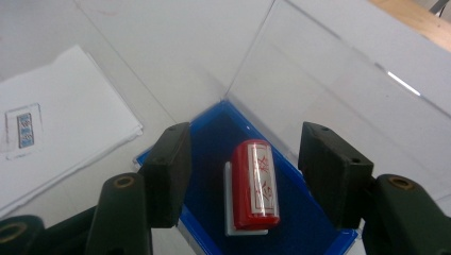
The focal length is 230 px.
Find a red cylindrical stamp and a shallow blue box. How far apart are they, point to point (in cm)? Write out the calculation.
Red cylindrical stamp: pixel (254, 188), depth ≈ 12.1 cm
Shallow blue box: pixel (304, 235), depth ≈ 14.5 cm
Offset across the image ≈ 5.0 cm
Depth offset = 14.5 - 12.1 = 2.4 cm
Straight-line distance = √(offset across the image² + depth offset²) = √(5.0² + 2.4²) = 5.5 cm
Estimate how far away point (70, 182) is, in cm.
16.2
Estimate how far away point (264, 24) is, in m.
0.260
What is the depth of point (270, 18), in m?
0.267
